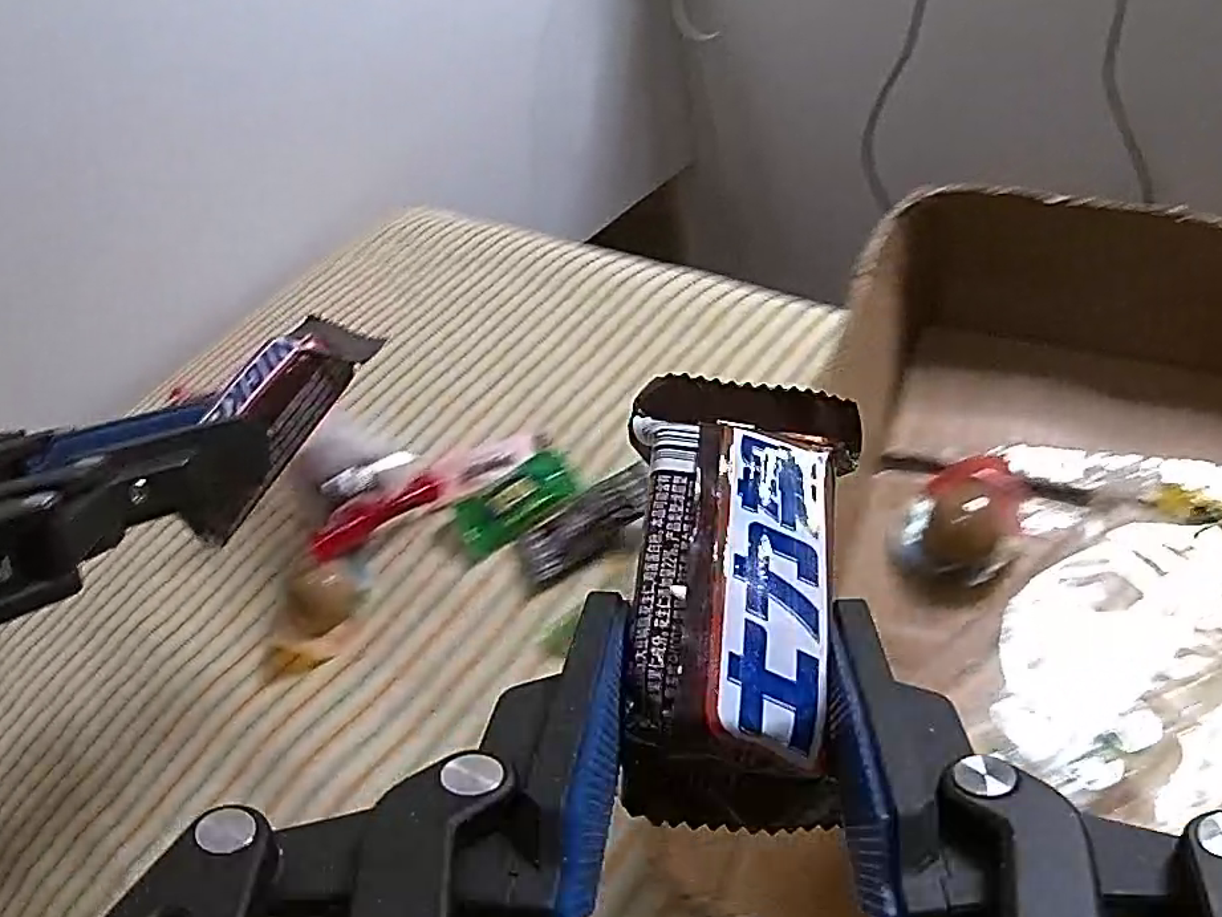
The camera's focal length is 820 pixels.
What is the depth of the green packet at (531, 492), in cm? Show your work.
Physical span ~ 4.6 cm
Endpoints: (461, 537), (570, 468)
Span in pixels = sqrt((570 - 461)**2 + (537 - 468)**2) = 129 px
Distance from the camera = focal length * physical span / span in pixels = 820 * 4.6 / 129 = 29.2 cm
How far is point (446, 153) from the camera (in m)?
0.518
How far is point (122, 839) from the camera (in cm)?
18.6
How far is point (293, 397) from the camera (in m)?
0.189
